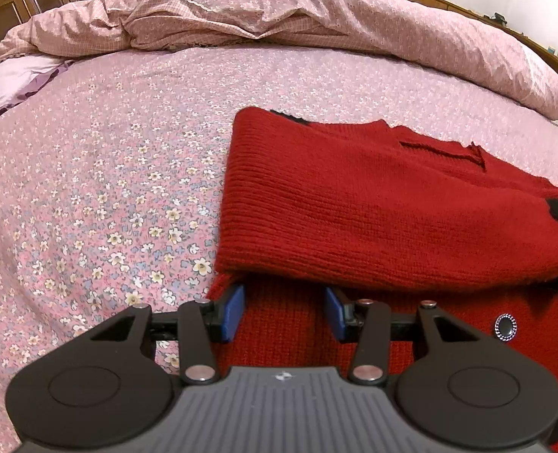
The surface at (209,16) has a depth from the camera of 497 millimetres.
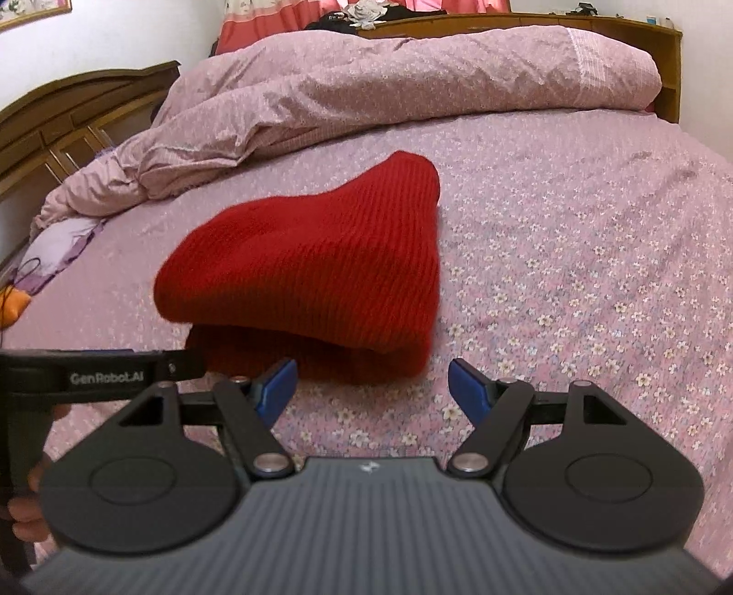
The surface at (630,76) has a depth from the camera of 531 millimetres.
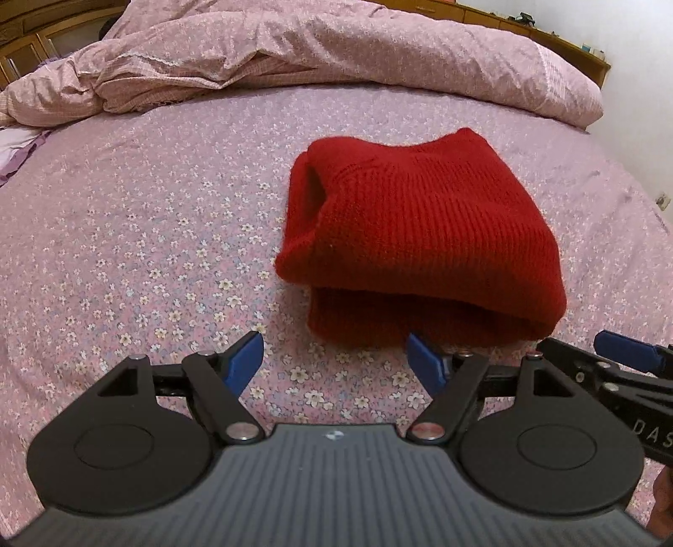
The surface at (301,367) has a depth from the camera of 214 millimetres.
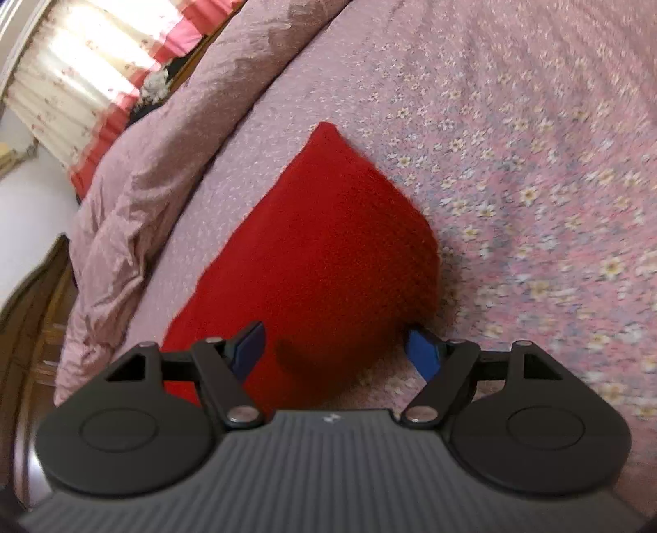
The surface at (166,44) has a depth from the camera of 1906 millimetres.
